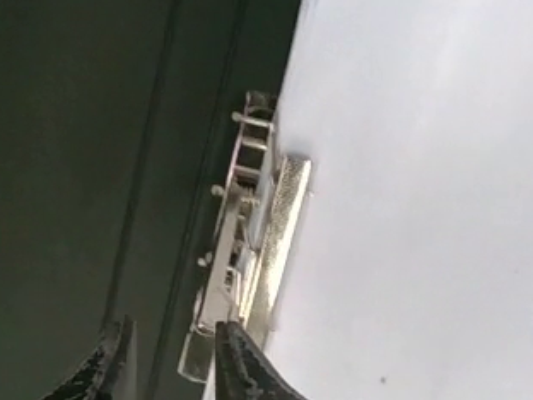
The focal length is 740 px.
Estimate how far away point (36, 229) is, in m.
0.247
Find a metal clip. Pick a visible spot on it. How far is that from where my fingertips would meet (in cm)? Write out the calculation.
Where the fingertips would meet: at (174, 332), depth ≈ 14.9 cm
Metal clip: at (265, 183), depth ≈ 24.5 cm
Ahead = object depth - fingertip depth = 24.5 - 14.9 = 9.6 cm
Right of the fingertips ≈ 2.8 cm
Down from the fingertips ≈ -3.6 cm
Distance = √(ahead² + right² + down²) = √(9.6² + 2.8² + (-3.6)²) = 10.6 cm
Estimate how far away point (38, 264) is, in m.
0.249
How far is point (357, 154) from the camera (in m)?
0.243
